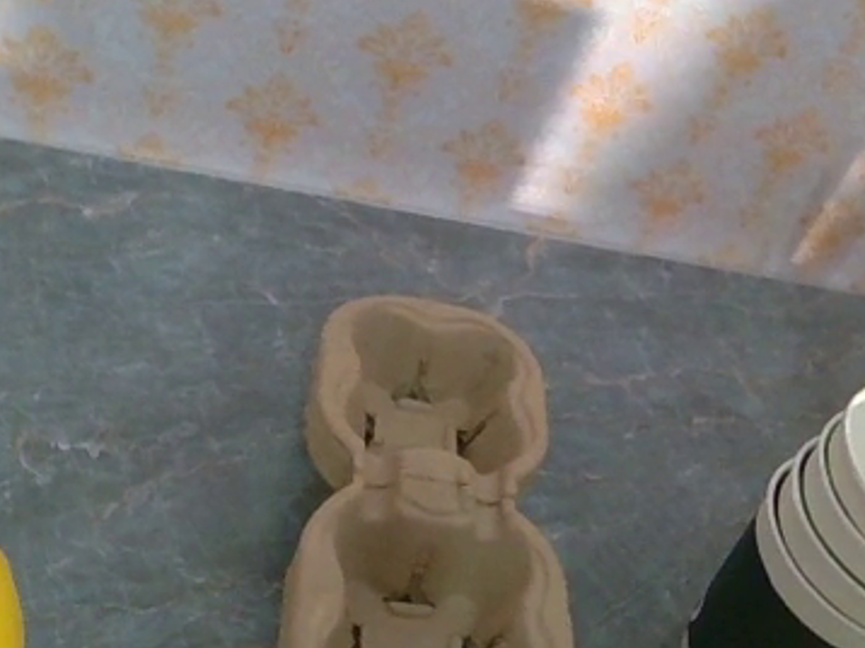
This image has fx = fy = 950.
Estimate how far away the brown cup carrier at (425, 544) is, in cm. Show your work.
True span ≈ 10.1 cm
Edges: (304, 533), (556, 557)
Span in pixels = √((556 − 304)² + (557 − 533)²) = 253 px
Distance from the camera = focal length × true span ÷ span in pixels = 950 × 10.1 ÷ 253 = 37.9 cm
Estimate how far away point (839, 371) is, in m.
0.656
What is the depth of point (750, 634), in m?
0.392
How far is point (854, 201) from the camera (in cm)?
72.0
